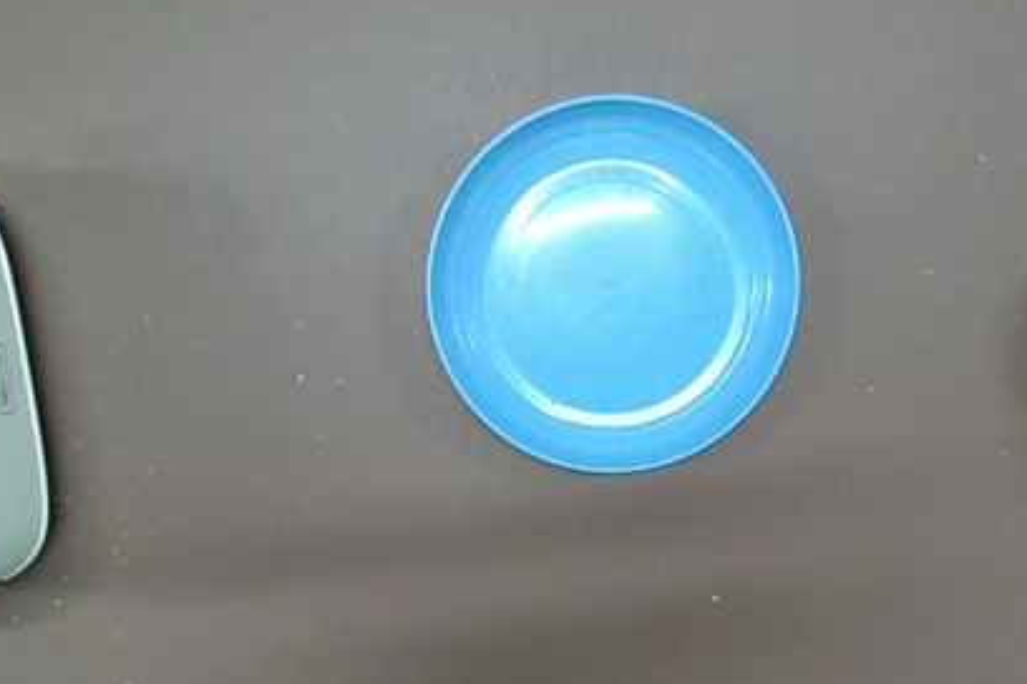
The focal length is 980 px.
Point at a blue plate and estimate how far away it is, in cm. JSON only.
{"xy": [612, 290], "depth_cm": 53.4}
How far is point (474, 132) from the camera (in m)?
0.527
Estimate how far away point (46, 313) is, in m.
0.543
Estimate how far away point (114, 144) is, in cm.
52.8
